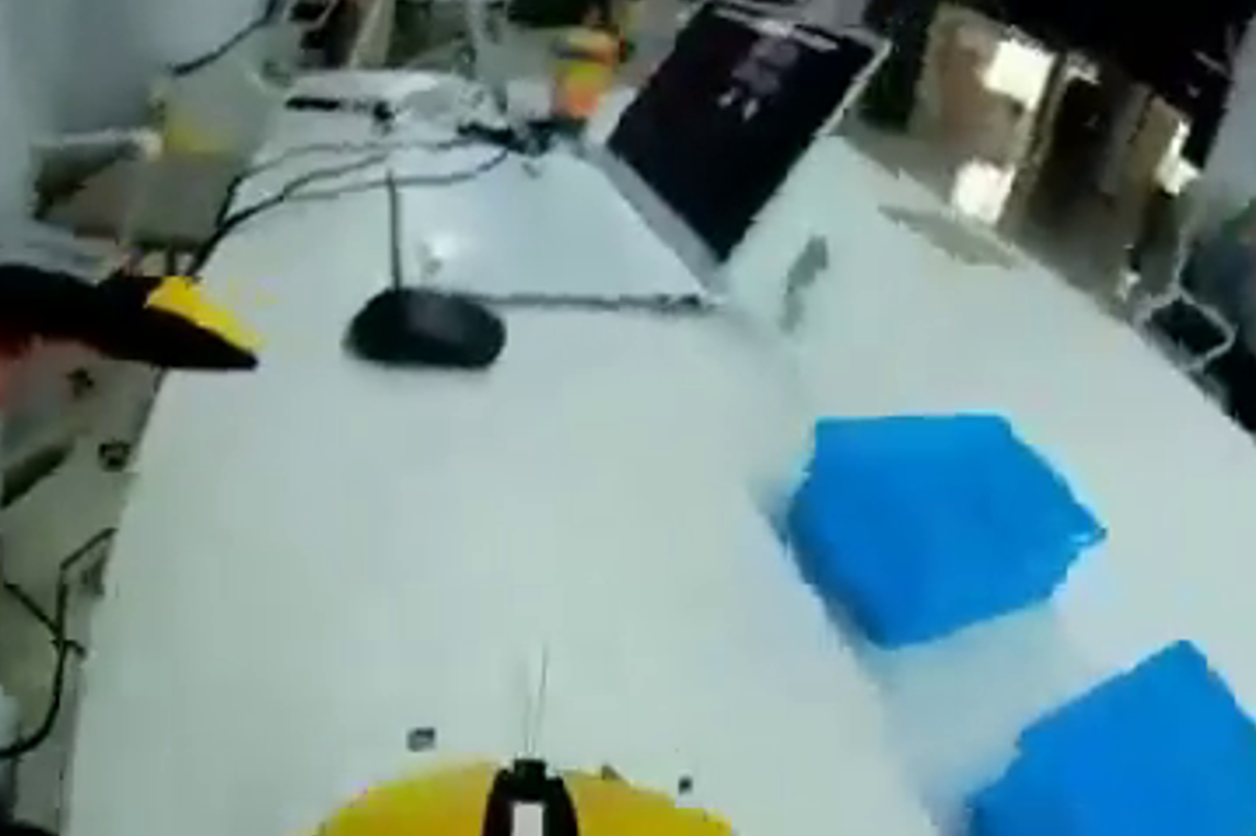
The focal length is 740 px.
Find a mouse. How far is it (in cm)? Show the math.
Pixel: (411, 327)
Opposite edges: (351, 324), (501, 332)
Size in the image = √((501 − 351)² + (332 − 324)²) = 150 px
Real size ≈ 7.1 cm
Depth = focal length × real size / size in the image = 740 × 7.1 / 150 = 35.0 cm
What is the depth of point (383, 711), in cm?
21.5
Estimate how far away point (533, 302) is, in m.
0.39
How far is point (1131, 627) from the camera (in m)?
0.28
